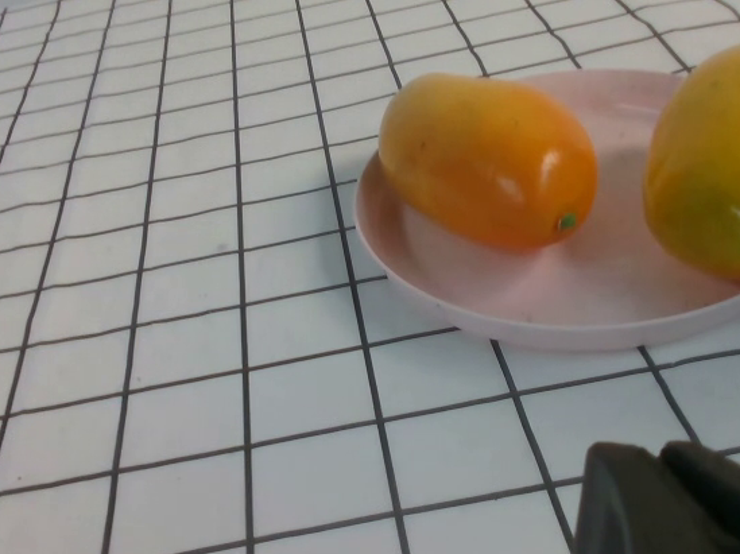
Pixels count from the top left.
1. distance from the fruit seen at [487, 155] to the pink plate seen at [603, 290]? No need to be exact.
approx. 3 inches
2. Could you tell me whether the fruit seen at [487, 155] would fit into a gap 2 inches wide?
no
